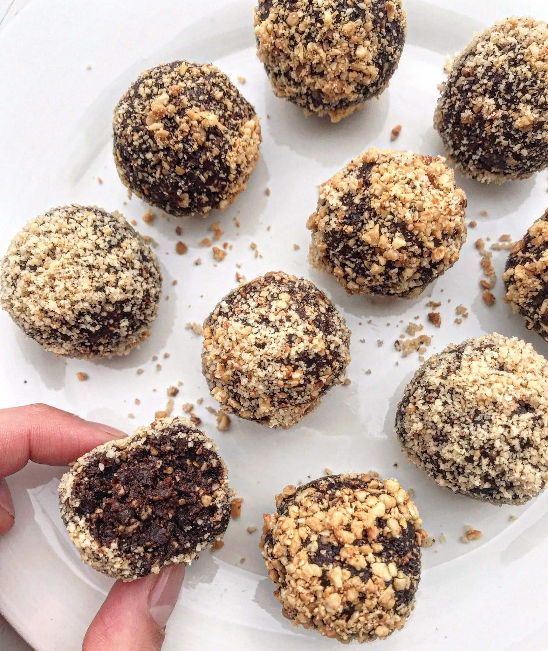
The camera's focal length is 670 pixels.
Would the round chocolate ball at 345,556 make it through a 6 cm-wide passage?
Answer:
yes
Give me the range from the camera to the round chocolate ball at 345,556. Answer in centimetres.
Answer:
14.0 cm
